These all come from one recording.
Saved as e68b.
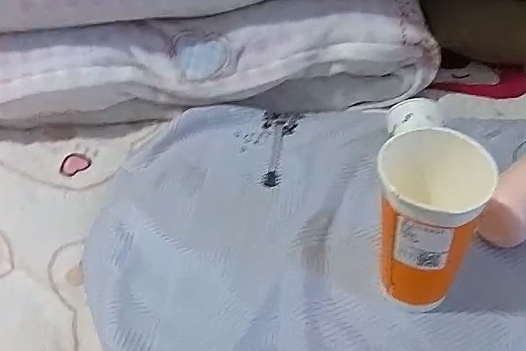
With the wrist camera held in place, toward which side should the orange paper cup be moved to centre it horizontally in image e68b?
Left
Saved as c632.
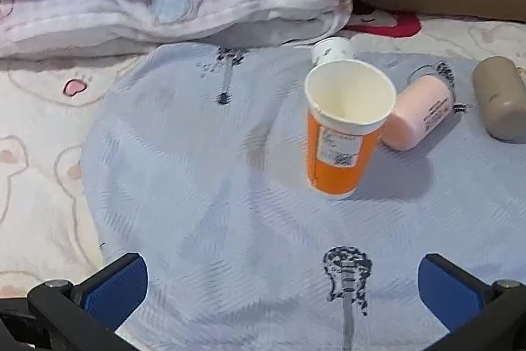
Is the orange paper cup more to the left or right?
Right
